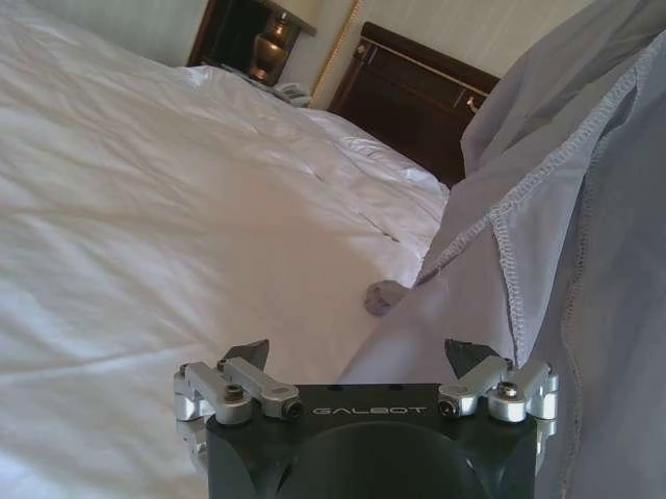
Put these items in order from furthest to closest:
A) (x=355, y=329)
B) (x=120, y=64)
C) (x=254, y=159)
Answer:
1. (x=120, y=64)
2. (x=254, y=159)
3. (x=355, y=329)

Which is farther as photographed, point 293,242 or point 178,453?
point 293,242

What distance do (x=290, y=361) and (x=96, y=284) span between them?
20.7 centimetres

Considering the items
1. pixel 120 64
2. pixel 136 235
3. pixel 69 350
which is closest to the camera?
pixel 69 350

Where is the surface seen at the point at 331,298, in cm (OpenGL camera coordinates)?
(-0.5, -6.3, -59.4)

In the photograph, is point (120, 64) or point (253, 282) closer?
point (253, 282)

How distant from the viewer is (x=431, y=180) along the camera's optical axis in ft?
6.536

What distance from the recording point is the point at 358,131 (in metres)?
2.133

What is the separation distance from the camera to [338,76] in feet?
8.274

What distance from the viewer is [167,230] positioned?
527 millimetres

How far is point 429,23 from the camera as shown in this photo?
2153 millimetres

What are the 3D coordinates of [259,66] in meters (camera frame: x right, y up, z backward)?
(-0.477, 1.199, -2.586)

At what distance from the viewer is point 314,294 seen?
58.3 centimetres

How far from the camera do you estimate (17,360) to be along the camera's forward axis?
291 millimetres

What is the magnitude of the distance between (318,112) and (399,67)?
1.713 ft

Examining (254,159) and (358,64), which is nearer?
(254,159)

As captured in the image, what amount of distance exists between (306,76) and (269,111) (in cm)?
144.1

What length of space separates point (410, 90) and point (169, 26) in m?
2.331

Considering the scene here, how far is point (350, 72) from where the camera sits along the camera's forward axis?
2390 millimetres

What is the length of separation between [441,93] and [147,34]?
255.4cm

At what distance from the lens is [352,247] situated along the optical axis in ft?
2.591

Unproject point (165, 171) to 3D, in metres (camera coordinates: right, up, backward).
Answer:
(-0.280, 0.139, -0.677)

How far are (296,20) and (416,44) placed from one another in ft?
2.528
